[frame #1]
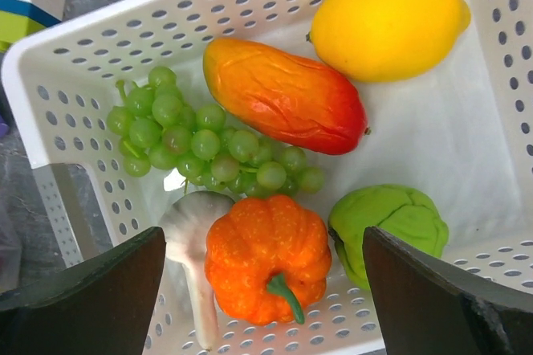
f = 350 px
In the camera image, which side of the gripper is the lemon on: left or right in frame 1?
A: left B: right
B

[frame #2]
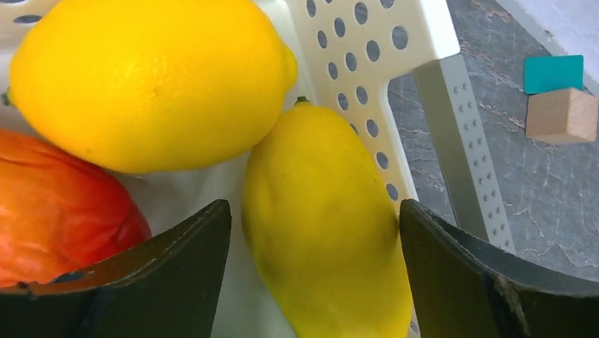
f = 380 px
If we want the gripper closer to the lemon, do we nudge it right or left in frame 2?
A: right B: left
B

